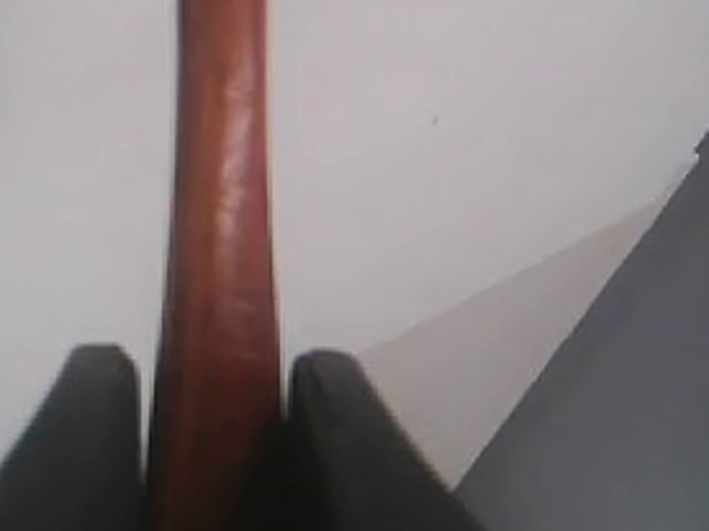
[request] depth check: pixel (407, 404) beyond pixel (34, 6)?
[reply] Yes
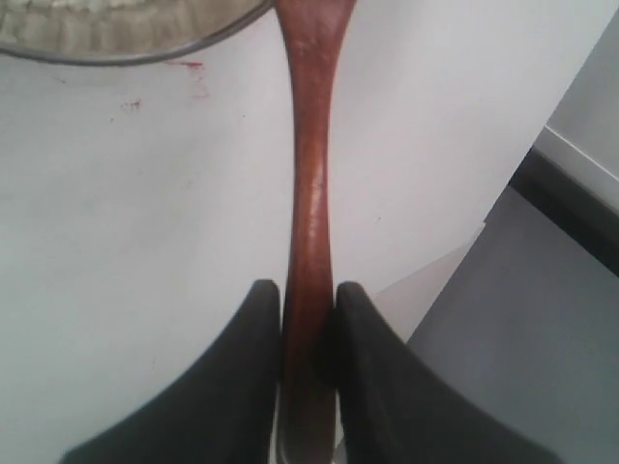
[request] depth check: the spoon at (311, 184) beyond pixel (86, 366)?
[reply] No
